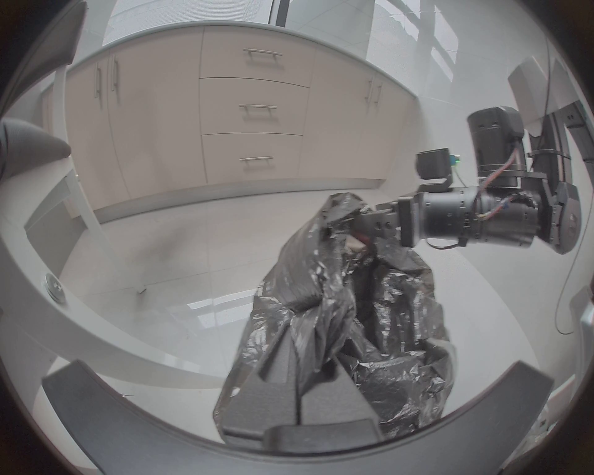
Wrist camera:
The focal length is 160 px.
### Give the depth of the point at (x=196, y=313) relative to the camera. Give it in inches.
Around 14.1 in

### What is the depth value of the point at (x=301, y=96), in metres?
Around 0.551 m

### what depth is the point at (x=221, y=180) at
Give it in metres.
Around 0.674 m

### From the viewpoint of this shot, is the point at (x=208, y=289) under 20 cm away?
No

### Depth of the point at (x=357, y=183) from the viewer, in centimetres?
Around 110.8 cm

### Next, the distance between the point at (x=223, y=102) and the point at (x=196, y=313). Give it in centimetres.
Around 71.9 cm

